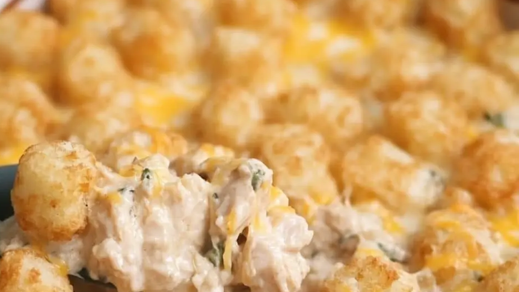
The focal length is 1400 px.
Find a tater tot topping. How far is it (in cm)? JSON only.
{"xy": [53, 189], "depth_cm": 35.7}
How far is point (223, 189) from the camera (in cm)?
36.9
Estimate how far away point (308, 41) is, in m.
0.46
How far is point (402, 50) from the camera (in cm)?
45.0
